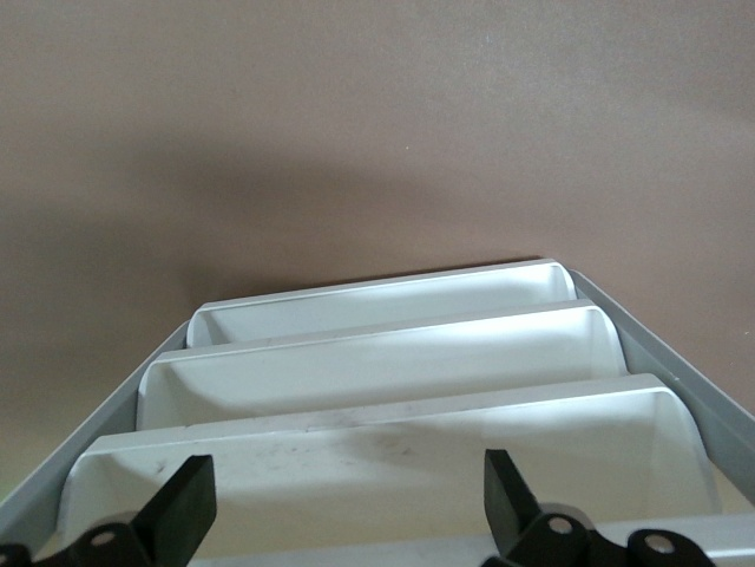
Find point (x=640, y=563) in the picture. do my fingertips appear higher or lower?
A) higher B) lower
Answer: A
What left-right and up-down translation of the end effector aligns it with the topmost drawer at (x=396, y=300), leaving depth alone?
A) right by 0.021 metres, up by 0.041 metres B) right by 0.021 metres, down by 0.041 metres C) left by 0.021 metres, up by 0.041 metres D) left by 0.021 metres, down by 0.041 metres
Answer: A
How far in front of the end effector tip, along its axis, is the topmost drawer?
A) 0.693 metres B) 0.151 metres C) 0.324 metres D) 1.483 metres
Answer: B
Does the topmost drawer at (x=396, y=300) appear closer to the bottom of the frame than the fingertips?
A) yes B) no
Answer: B
